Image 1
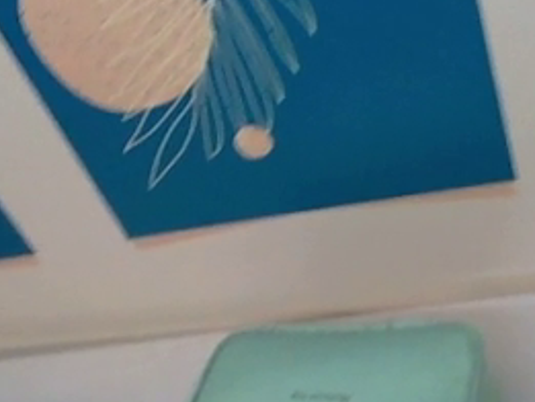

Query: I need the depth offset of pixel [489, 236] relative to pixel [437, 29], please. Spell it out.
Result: twelve centimetres
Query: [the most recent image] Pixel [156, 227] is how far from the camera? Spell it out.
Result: eighty-six centimetres
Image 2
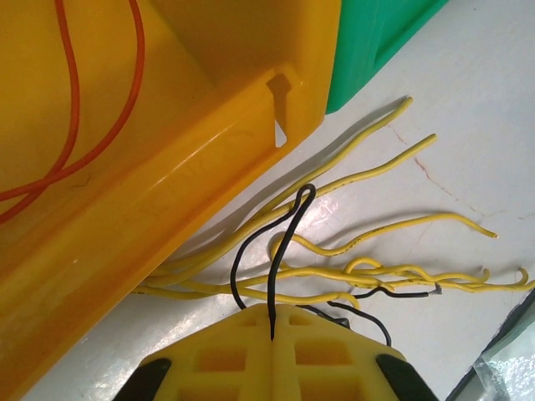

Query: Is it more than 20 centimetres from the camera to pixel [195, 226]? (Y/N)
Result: N
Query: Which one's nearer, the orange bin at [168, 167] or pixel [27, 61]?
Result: the orange bin at [168, 167]
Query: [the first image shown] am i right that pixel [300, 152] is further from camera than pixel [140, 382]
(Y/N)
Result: N
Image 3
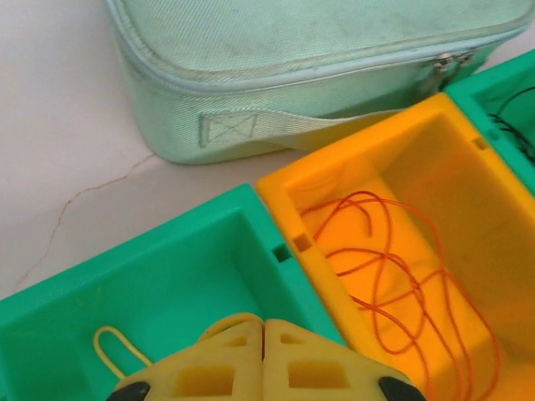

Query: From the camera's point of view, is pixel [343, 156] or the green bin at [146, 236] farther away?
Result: pixel [343, 156]
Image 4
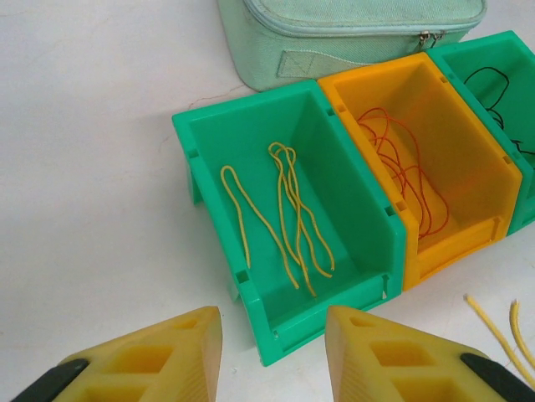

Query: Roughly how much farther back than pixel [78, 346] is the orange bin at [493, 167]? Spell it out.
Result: four centimetres
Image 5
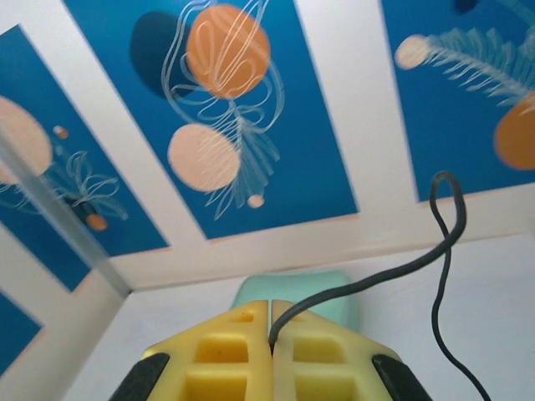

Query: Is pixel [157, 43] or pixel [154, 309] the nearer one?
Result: pixel [157, 43]
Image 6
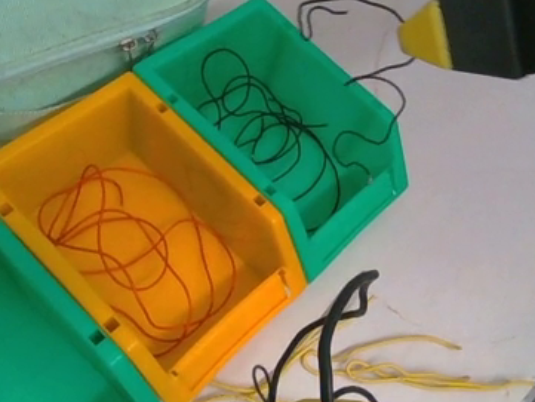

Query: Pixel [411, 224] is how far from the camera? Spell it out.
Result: forty-seven centimetres
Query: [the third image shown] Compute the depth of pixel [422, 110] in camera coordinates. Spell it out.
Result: nineteen centimetres
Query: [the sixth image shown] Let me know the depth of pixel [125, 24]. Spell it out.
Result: forty centimetres
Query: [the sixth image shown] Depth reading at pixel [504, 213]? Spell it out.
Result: fifty centimetres
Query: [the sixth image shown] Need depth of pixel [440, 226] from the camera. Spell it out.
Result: forty-eight centimetres
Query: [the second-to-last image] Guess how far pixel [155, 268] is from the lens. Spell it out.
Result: one hundred two centimetres
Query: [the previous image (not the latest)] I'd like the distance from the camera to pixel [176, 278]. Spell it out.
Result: one hundred three centimetres
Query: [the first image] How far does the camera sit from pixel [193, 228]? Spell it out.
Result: eighty-five centimetres
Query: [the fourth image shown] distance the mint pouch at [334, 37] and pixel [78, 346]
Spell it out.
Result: thirty-two centimetres
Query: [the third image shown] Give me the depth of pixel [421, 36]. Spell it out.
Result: twenty centimetres
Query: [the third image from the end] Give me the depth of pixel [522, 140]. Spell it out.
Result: thirty-five centimetres
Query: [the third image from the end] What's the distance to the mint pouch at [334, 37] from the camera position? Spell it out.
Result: twenty-nine centimetres
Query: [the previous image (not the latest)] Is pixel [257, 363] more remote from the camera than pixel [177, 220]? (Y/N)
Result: N
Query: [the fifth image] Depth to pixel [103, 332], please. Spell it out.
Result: one hundred one centimetres
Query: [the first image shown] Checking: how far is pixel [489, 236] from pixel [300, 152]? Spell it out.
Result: twenty centimetres
